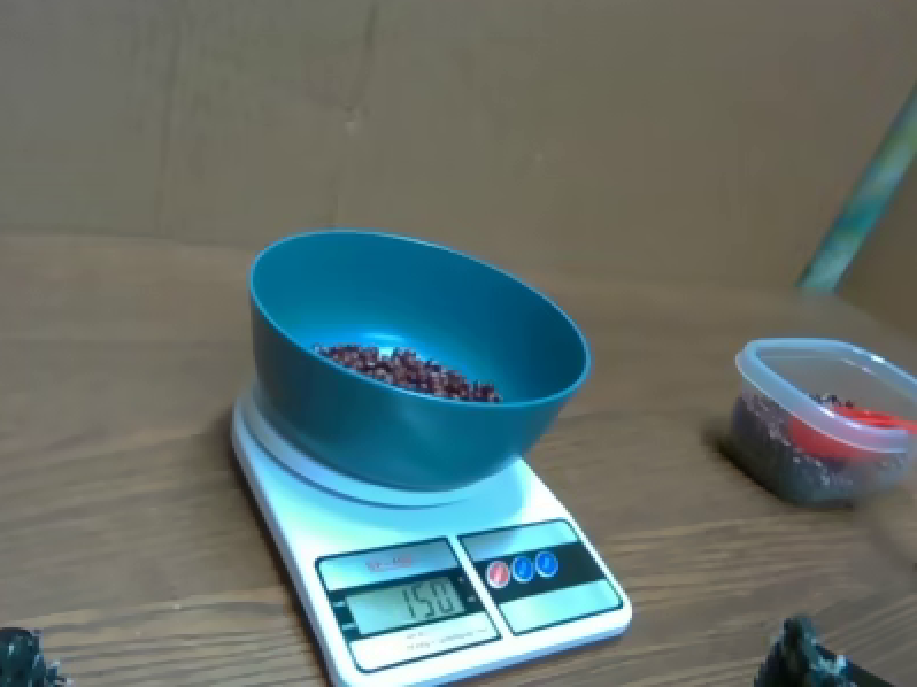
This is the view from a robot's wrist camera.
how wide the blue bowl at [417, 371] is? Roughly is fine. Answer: 136 mm
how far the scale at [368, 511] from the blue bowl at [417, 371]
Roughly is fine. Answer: 109 mm
